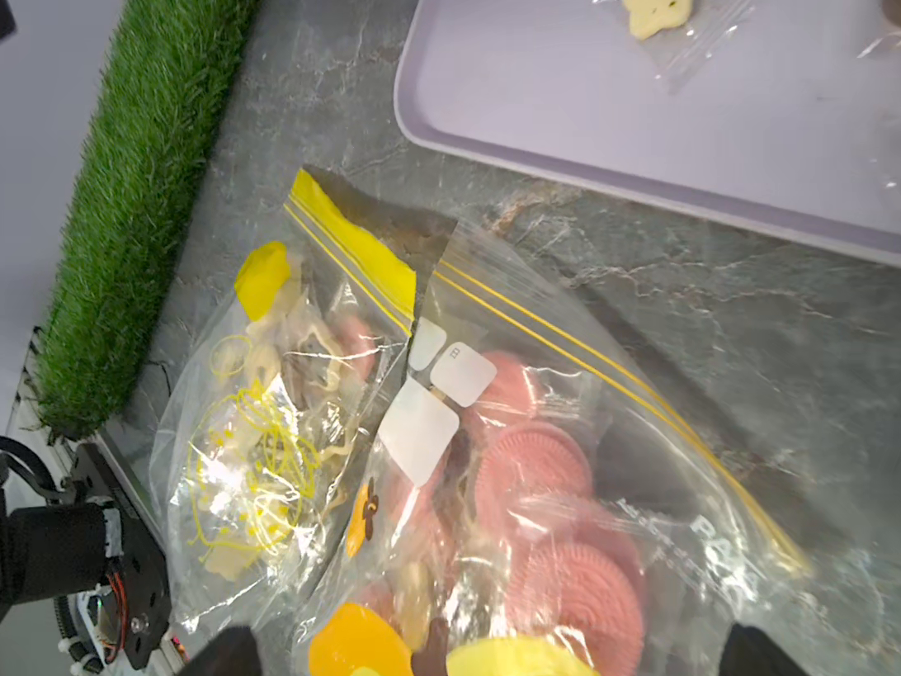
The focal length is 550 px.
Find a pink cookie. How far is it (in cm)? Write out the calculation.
Pixel: (532, 459)
Edge pixels: (474, 501), (577, 445)
Size in the image = sqrt((577 - 474)^2 + (501 - 445)^2) = 117 px
Physical size: about 4.2 cm
Distance = focal length * physical size / size in the image = 550 * 4.2 / 117 = 19.7 cm
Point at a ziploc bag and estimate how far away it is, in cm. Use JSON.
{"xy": [510, 621], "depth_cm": 17.9}
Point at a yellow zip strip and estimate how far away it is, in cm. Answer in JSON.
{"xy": [774, 531], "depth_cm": 17.2}
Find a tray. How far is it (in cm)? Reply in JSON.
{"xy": [526, 87], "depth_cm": 24.8}
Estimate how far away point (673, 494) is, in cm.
18.7
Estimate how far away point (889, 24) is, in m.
0.17
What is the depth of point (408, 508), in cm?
21.6
